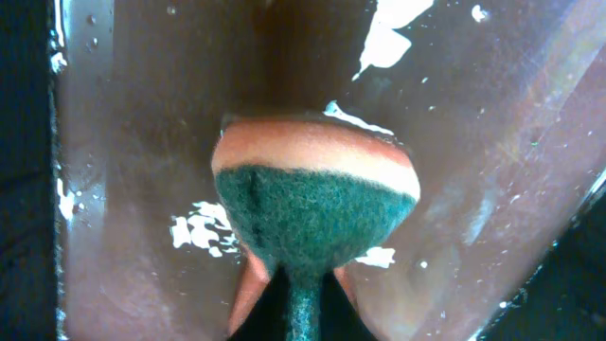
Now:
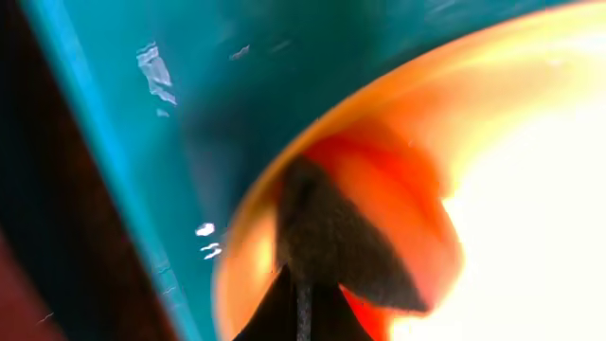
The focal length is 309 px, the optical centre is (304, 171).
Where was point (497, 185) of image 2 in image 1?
out of view
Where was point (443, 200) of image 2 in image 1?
out of view
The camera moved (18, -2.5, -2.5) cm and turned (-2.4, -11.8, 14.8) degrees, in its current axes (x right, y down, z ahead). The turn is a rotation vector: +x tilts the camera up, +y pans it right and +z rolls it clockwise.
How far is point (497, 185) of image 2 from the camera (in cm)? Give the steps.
Same point in image 1: out of view, so can't triangulate
Depth by eye ~ 9.1 cm
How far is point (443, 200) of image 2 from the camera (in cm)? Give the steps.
Same point in image 1: out of view, so can't triangulate
Depth by eye ~ 9.5 cm
